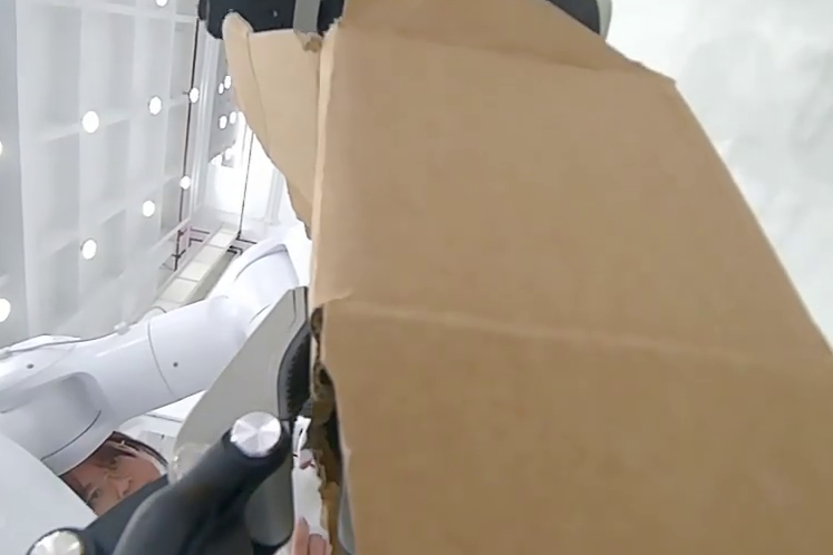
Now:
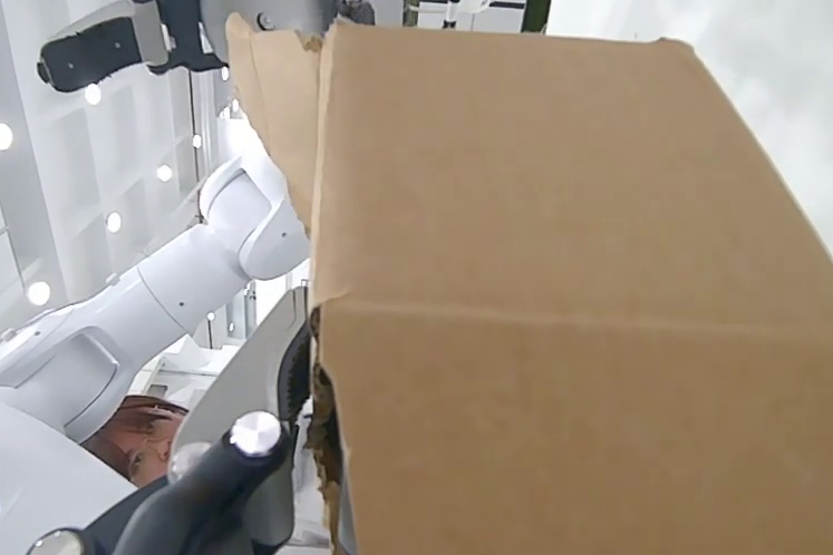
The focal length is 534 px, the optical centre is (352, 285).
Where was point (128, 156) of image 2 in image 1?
[115, 187]
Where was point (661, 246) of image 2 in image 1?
moved
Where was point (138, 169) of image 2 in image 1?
[123, 201]
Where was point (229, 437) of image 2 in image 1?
on the gripper
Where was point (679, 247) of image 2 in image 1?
moved
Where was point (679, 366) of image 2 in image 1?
moved
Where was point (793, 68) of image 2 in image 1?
[801, 210]
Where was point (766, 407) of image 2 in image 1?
moved
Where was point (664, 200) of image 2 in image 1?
moved
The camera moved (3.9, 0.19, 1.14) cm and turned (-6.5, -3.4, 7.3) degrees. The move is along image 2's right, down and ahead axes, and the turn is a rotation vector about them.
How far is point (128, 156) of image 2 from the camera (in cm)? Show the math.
Match in image 1: (115, 187)
Lens distortion: small
Corrected for the turn = (115, 187) rotated by (6.5, 3.4, -7.3) degrees = (133, 156)
Parallax in x = 133 − 128 = 5 px, too small to triangulate
Depth by eye ≈ 598.7 cm
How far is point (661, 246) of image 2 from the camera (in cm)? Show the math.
Match in image 1: it moved, so can't triangulate
Depth by eye ≈ 7.5 cm
